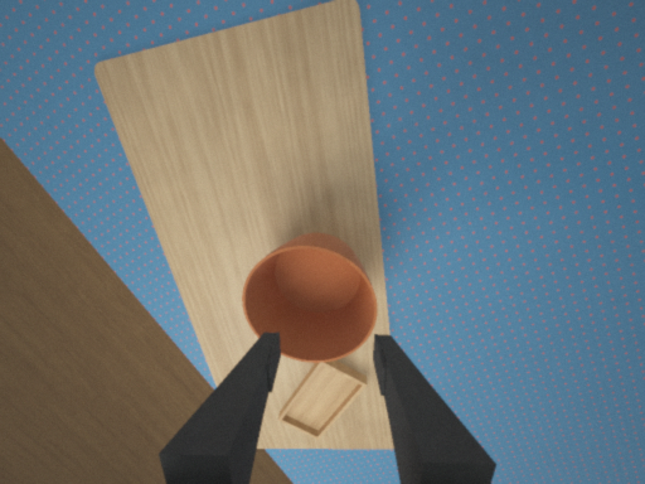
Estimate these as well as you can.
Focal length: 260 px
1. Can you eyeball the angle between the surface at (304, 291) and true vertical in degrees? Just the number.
90
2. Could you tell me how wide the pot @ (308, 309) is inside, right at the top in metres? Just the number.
0.100
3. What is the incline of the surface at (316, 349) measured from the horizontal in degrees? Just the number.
82
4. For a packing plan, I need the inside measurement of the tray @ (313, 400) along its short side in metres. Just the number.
0.050
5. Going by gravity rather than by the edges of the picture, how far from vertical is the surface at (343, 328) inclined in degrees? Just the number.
10
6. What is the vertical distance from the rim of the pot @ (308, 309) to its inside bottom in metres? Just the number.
0.054
